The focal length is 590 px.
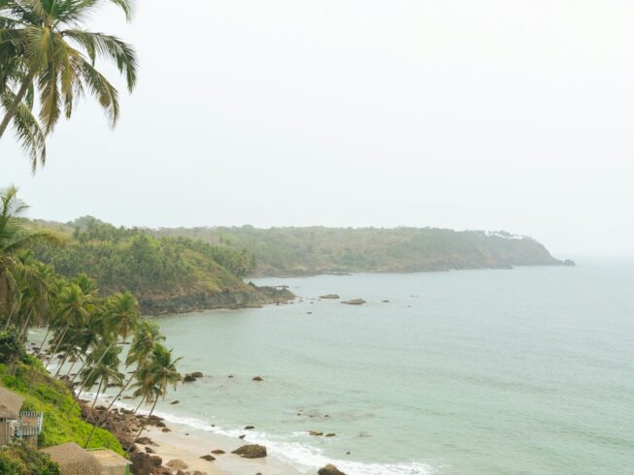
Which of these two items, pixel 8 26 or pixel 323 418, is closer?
pixel 8 26

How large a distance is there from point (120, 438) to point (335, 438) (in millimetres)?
14137

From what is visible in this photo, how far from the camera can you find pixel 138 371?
37586mm

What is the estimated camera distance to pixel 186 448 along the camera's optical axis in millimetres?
38279

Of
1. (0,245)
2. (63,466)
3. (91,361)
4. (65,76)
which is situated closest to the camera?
(65,76)

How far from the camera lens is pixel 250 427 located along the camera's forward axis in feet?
142

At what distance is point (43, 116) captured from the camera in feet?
51.6

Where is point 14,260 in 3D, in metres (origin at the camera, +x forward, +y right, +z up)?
(18.38, -9.26, -0.70)

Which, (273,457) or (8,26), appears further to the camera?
(273,457)

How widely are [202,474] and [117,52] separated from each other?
24.0 meters

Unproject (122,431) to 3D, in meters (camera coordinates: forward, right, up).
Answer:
(38.42, -12.49, -12.56)

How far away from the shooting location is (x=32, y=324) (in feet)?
155

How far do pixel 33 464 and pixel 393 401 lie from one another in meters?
34.3

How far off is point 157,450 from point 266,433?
796 cm

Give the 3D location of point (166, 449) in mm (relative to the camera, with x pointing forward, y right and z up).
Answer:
(37701, -9522, -13471)

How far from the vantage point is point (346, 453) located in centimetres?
3820

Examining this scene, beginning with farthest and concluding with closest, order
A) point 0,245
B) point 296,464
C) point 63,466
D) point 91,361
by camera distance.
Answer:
point 91,361
point 296,464
point 63,466
point 0,245

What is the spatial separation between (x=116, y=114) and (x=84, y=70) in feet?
4.76

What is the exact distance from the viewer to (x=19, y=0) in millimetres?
16171

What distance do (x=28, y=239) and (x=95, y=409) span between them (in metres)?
28.9

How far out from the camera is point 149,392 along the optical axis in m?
37.4

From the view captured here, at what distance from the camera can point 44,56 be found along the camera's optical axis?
47.9 feet

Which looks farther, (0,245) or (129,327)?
(129,327)
